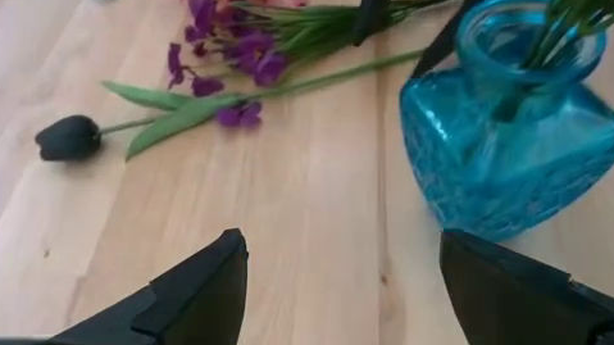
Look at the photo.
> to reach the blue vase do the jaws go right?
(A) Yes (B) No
A
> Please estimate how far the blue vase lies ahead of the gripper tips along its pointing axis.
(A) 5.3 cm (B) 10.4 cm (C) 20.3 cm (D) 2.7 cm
A
